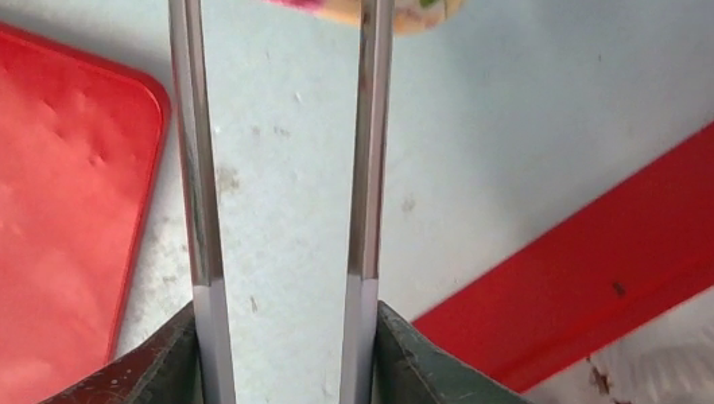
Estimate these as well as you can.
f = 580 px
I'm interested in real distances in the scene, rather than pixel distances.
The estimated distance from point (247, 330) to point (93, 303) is 2.7 in.
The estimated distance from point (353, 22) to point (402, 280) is 4.1 in.
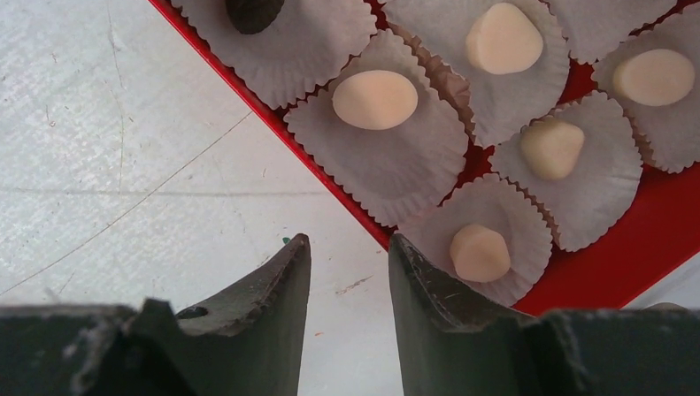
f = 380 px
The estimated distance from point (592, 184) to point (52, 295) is 12.2 in.
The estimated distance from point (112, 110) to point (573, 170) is 9.5 in.
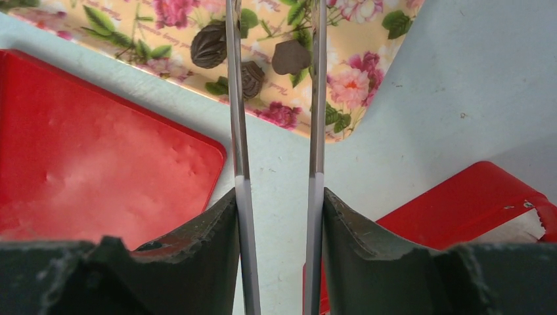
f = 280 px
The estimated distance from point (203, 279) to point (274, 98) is 6.6 in.
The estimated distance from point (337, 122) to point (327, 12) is 3.1 in.
